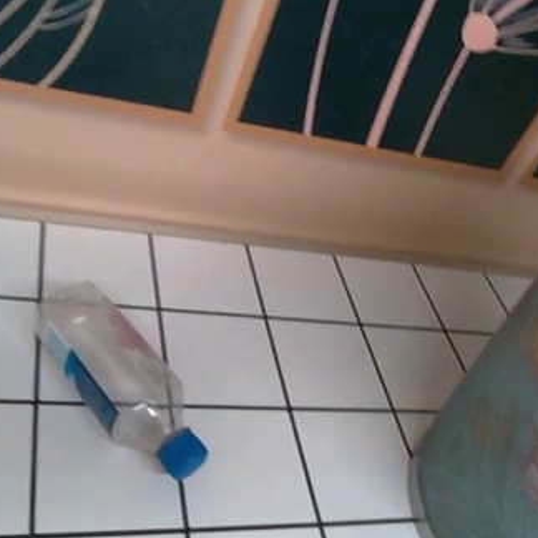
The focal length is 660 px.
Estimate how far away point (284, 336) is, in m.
0.598
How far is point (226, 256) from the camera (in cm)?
65.0
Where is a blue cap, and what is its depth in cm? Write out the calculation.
Position in the image: (181, 455)
Opposite edges: (166, 469), (198, 437)
Apparent span = √((198 − 166)² + (469 − 437)²) = 45 px
Real span ≈ 2.9 cm
Depth = focal length × real span / apparent span = 660 × 2.9 / 45 = 42.5 cm
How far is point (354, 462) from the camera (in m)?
0.522
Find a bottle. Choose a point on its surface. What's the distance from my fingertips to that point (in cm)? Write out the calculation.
Where the fingertips would meet: pixel (260, 533), depth ≈ 9.4 cm
Bottle: pixel (127, 386), depth ≈ 44.8 cm
Ahead = object depth − fingertip depth = 44.8 − 9.4 = 35.4 cm
Right of the fingertips ≈ -8.6 cm
Down from the fingertips ≈ 2.8 cm
Distance = √(ahead² + right² + down²) = √(35.4² + (-8.6)² + 2.8²) = 36.5 cm
